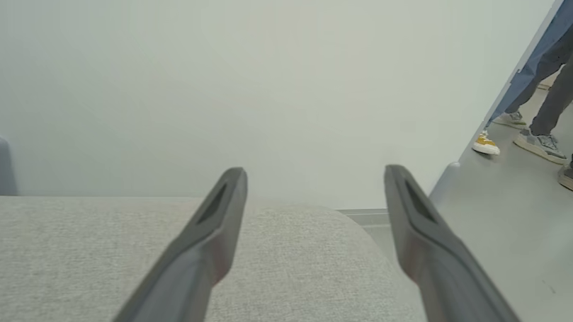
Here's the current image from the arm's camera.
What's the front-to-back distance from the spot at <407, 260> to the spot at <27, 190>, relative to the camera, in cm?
~51.5 centimeters.

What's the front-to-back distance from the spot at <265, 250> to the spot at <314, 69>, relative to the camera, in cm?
~31.3 centimeters.

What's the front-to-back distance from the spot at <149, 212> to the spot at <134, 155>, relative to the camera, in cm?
~30.3 centimeters.

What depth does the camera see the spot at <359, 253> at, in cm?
~34.8 centimeters.

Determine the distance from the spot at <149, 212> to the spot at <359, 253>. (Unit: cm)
~20.2 centimeters.

